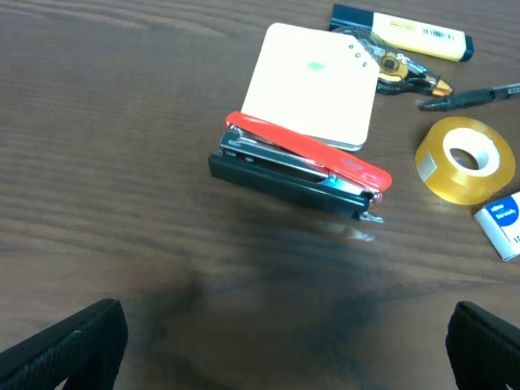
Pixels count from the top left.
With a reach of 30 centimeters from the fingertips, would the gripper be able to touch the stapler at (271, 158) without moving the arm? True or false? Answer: true
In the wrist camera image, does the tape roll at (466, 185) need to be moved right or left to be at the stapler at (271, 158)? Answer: left
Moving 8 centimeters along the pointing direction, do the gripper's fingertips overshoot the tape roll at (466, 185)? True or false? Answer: false
